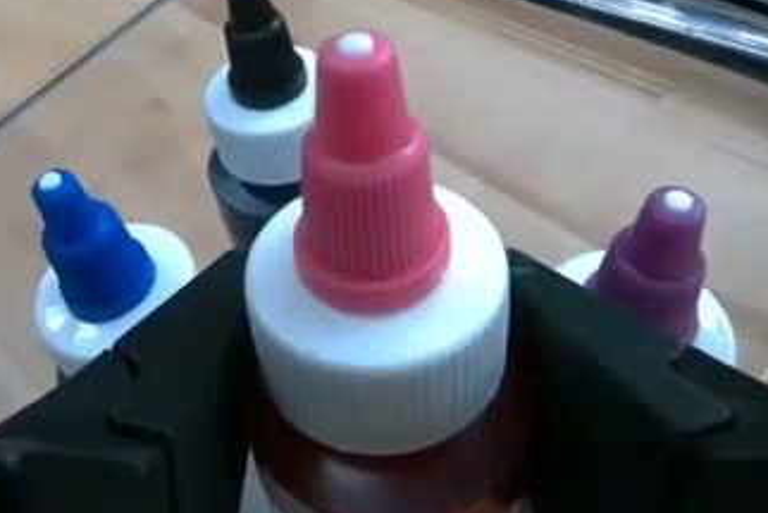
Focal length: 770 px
[INFO] the blue cap max extent: 1 inch
[INFO] 3D dist the red-capped food coloring bottle near x=385, y=399 to the blue cap near x=98, y=261: 2 inches
[INFO] nearer the camera, the red-capped food coloring bottle or the blue cap: the red-capped food coloring bottle
